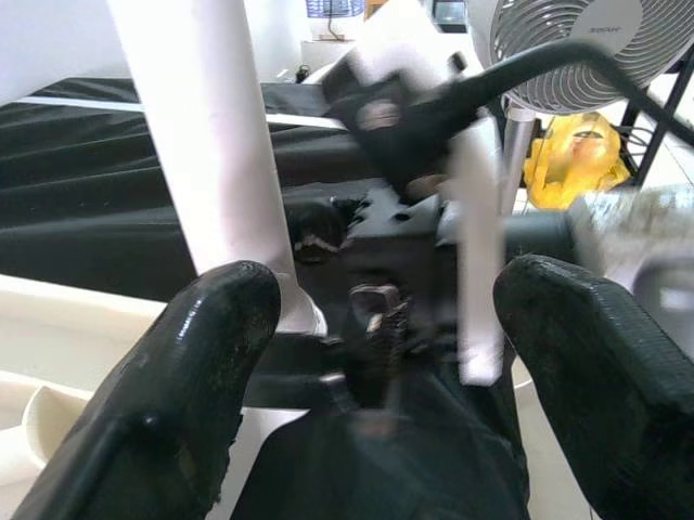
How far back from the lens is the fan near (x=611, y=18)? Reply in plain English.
The estimated depth of the fan near (x=611, y=18) from the camera is 16.2 inches.
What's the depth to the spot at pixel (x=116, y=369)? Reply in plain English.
The camera is separated from the spot at pixel (x=116, y=369) by 2.5 inches.
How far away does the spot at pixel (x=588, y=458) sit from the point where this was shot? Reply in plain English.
From the viewpoint of this photo, the spot at pixel (x=588, y=458) is 2.7 inches away.
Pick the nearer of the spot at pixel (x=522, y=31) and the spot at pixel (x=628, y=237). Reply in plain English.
For the spot at pixel (x=522, y=31) versus the spot at pixel (x=628, y=237), closer to the camera is the spot at pixel (x=628, y=237).
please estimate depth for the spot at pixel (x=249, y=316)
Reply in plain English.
The depth of the spot at pixel (x=249, y=316) is 3.2 inches.
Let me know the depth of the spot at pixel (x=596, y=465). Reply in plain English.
The distance between the camera and the spot at pixel (x=596, y=465) comes out to 2.6 inches.
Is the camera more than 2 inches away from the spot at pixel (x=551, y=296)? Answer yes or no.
Yes
